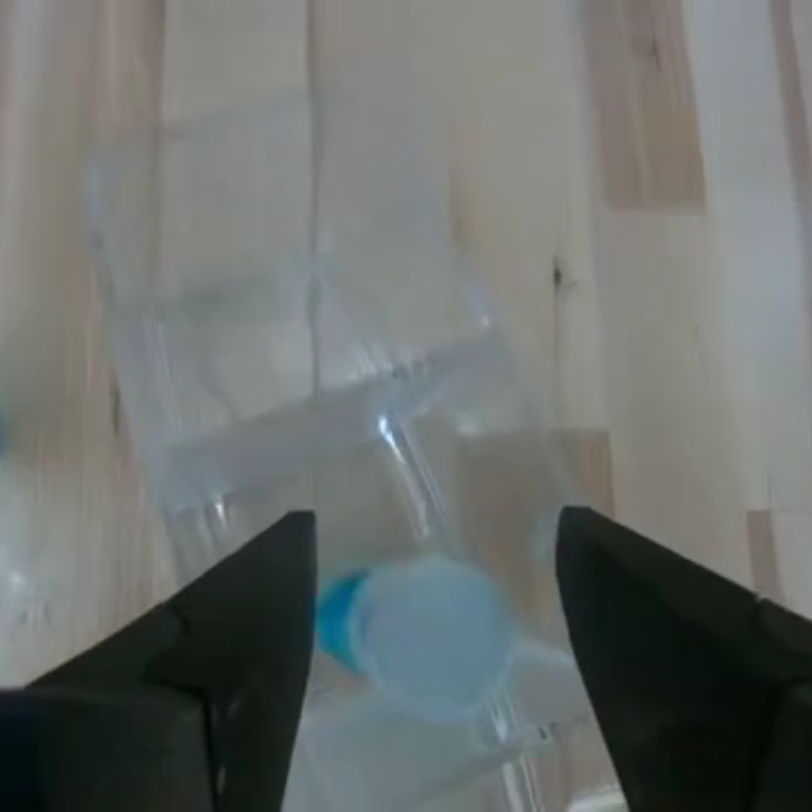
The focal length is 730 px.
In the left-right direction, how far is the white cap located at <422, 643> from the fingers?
Left: 0.3 cm.
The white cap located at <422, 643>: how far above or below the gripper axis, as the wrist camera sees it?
Down: 1.8 cm.
